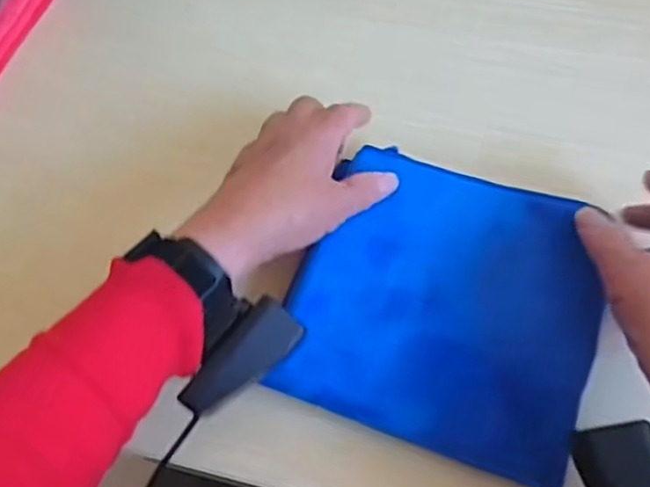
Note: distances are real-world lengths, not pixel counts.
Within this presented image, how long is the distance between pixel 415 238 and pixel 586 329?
0.347 feet

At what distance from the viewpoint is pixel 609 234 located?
1.267 ft

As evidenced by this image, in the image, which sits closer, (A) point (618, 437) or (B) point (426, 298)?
(A) point (618, 437)

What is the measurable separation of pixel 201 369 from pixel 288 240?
0.08 metres

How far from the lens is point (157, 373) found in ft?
1.08

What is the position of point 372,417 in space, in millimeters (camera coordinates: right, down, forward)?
(25, 95, 384)

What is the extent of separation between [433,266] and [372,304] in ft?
0.15

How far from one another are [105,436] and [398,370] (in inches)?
6.40

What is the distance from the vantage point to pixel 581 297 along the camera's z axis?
1.339ft

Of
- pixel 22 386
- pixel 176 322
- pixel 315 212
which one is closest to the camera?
pixel 22 386

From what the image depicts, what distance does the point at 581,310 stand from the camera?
1.331ft

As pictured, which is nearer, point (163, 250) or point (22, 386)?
point (22, 386)

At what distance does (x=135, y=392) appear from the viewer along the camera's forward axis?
322mm

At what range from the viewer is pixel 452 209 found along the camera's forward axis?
43.4 centimetres

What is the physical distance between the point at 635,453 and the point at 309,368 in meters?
0.16

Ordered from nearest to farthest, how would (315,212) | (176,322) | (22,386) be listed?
(22,386) → (176,322) → (315,212)

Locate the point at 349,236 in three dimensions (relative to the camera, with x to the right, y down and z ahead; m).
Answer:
(0.014, -0.004, 0.418)

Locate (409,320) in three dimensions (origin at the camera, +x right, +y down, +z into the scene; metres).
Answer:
(0.048, 0.044, 0.403)

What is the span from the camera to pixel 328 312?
1.298 feet

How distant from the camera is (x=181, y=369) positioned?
1.092 ft

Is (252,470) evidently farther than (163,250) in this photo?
Yes

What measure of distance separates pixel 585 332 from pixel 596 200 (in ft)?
0.36

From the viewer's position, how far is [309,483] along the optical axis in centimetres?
40.1
